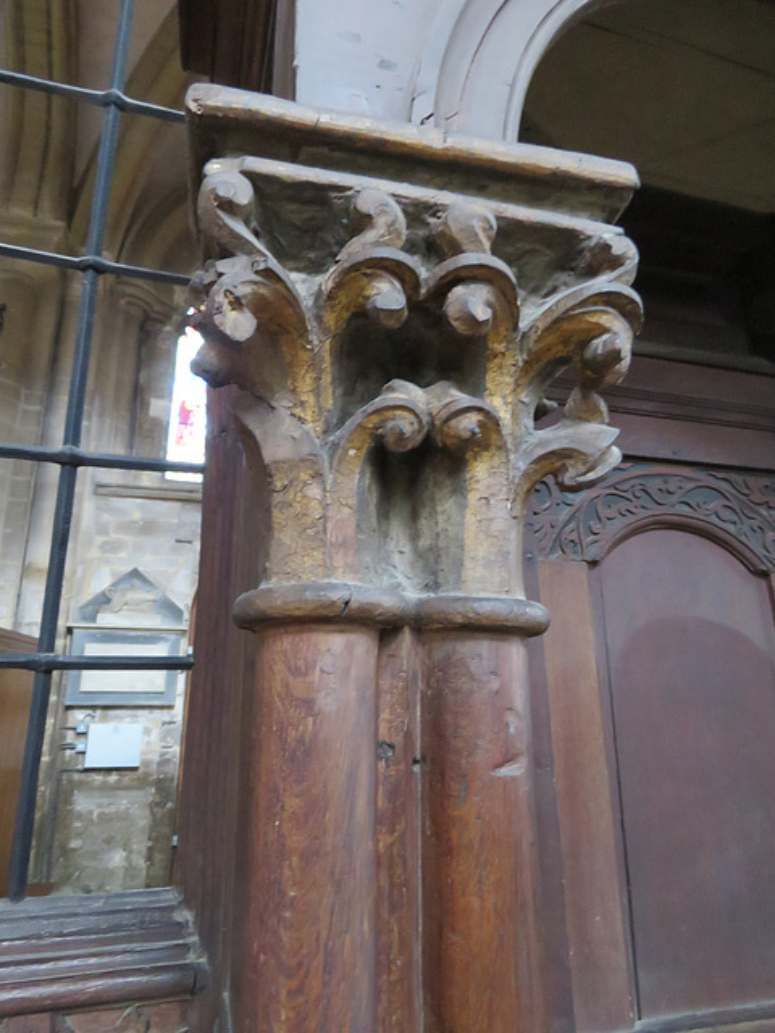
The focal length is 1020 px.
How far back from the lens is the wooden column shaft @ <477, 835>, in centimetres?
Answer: Maybe 73.6 cm.
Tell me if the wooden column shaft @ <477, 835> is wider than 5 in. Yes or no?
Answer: No.
